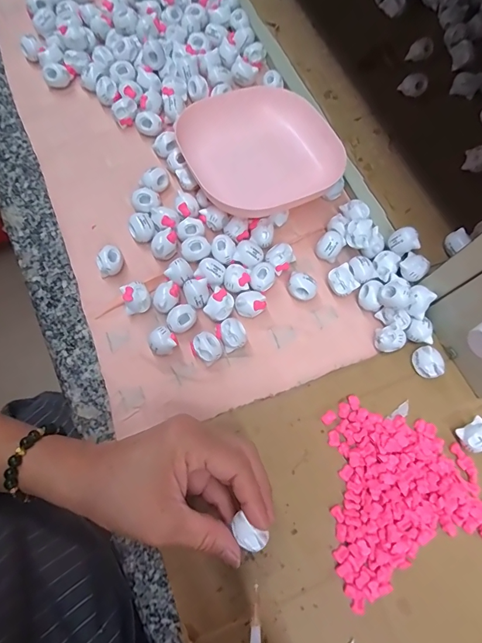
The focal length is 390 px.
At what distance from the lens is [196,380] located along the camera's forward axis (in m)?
0.325

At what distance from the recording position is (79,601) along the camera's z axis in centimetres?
29.1

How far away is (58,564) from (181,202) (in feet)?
1.000

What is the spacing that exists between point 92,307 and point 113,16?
312 millimetres

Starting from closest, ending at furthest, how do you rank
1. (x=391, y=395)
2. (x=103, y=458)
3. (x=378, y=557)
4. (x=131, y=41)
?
(x=103, y=458) → (x=378, y=557) → (x=391, y=395) → (x=131, y=41)

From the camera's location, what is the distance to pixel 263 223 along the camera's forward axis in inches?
13.86

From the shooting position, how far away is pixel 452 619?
0.285 meters

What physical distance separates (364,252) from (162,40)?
1.004 ft

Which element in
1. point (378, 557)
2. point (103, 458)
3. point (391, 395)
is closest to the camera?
point (103, 458)

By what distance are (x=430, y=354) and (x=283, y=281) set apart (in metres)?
0.135

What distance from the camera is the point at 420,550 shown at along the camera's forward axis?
293 millimetres

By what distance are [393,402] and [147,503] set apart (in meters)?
0.205

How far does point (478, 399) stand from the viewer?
331 mm

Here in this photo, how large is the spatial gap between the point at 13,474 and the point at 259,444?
0.170 m

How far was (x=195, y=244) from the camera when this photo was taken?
0.339m

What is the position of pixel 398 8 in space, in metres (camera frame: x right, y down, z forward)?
(0.174, -0.347, 0.438)

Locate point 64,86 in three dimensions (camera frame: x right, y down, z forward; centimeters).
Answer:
(-18.2, -24.1, 40.5)

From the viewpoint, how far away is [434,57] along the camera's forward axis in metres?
0.428

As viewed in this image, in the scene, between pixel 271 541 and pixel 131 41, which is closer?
pixel 271 541

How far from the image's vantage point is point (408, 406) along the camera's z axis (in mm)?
321

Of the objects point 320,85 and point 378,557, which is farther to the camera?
point 320,85

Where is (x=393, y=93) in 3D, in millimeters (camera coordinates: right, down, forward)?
(161, -240, 416)
